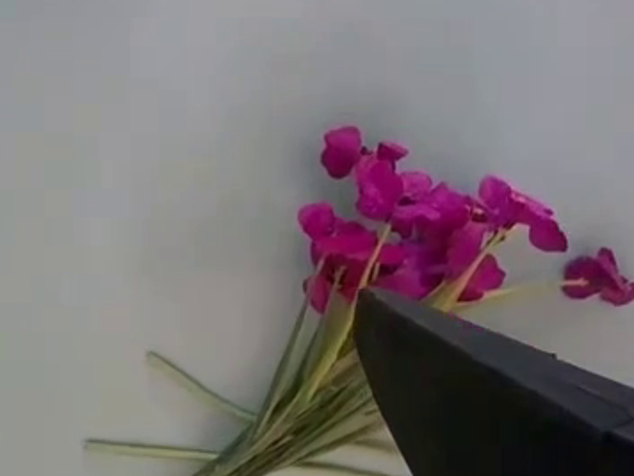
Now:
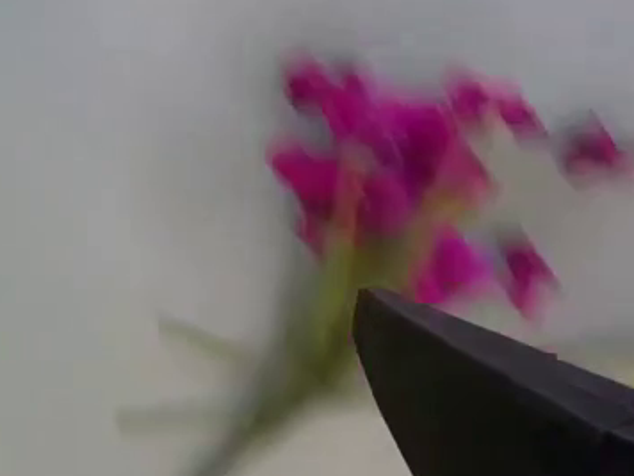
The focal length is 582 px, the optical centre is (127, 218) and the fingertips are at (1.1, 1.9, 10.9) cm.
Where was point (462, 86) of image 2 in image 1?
[491, 184]
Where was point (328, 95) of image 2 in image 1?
[361, 159]
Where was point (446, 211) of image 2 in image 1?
[455, 296]
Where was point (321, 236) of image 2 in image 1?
[332, 301]
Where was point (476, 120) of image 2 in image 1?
[500, 219]
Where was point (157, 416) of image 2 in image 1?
[127, 445]
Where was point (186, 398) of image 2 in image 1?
[158, 435]
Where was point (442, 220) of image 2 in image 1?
[452, 307]
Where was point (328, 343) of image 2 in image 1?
[315, 402]
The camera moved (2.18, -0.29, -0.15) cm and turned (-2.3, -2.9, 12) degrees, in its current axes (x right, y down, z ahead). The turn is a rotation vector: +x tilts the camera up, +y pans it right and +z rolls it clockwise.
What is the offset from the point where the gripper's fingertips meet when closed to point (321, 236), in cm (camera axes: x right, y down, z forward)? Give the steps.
Match in image 1: (332, 301)
Lens distortion: small
With the camera's turn undone = (332, 301) rotated by (2.3, 2.9, -12) degrees = (375, 231)
Shift in x = 375 − 321 = 54 px
Pixels from centre = 375 − 127 = 248 px
Depth = (focal length × move right − pixels from centre × move ahead) ÷ shift = (582 × 2.18 − 248 × (-0.15)) ÷ 54 = (1268.76 − (-37.2)) ÷ 54 = 1305.96 ÷ 54 = 24.2 cm
Right of the camera = (x − centre x) × depth ÷ focal length = (321 − 127) × 24.2 ÷ 582 = 8.1 cm
Down from the camera = (y − centre y) × depth ÷ focal length = (236 − 218) × 24.2 ÷ 582 = 0.7 cm
From the fingertips = (right, down, depth) − fingertips = (8.1, 0.7, 24.2) − (1.1, 1.9, 10.9) = (7.0, -1.2, 13.3) cm
Between the fingers? no
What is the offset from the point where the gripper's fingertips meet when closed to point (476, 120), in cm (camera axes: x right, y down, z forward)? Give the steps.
Match in image 1: (500, 219)
Lens distortion: small
With the camera's turn undone = (500, 219) rotated by (2.3, 2.9, -12) degrees = (533, 112)
Shift in x = 533 − 476 = 57 px
Pixels from centre = 533 − 127 = 406 px
Depth = (focal length × move right − pixels from centre × move ahead) ÷ shift = (582 × 2.18 − 406 × (-0.15)) ÷ 57 = (1268.76 − (-60.9)) ÷ 57 = 1329.66 ÷ 57 = 23.3 cm
Right of the camera = (x − centre x) × depth ÷ focal length = (476 − 127) × 23.3 ÷ 582 = 14.0 cm
Down from the camera = (y − centre y) × depth ÷ focal length = (120 − 218) × 23.3 ÷ 582 = -3.9 cm
From the fingertips = (right, down, depth) − fingertips = (14.0, -3.9, 23.3) − (1.1, 1.9, 10.9) = (12.9, -5.8, 12.4) cm
Between the fingers? no
